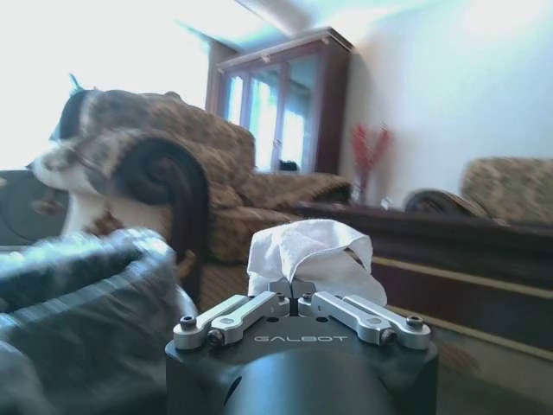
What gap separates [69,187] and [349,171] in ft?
7.982

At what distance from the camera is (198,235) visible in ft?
3.620

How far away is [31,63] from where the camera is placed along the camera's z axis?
276.1cm

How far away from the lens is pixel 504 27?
2.399 meters

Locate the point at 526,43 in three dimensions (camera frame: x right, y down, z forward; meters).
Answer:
(1.739, -1.140, 2.305)

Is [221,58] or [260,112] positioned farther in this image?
[221,58]

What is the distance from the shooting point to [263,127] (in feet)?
11.335

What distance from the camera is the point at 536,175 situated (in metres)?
1.980

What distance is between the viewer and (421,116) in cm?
274.8

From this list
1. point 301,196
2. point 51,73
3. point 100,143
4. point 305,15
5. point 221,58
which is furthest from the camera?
point 221,58

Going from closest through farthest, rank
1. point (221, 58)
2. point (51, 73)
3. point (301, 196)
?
point (301, 196) → point (51, 73) → point (221, 58)

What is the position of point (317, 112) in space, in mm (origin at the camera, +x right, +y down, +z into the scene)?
(389, -849, 2963)

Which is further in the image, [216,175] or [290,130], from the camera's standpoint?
[290,130]

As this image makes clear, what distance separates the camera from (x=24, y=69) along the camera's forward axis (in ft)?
8.956

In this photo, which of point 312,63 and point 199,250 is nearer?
point 199,250

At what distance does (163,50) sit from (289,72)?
1443 mm

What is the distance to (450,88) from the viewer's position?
261.4cm

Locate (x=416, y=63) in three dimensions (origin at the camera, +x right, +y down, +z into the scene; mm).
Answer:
(1193, -1221, 2807)

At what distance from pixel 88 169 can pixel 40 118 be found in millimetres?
2377

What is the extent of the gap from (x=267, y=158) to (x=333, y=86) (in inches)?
36.05

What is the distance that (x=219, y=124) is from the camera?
1.896 m

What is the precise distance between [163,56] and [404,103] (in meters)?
2.532

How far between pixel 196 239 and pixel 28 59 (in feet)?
9.033
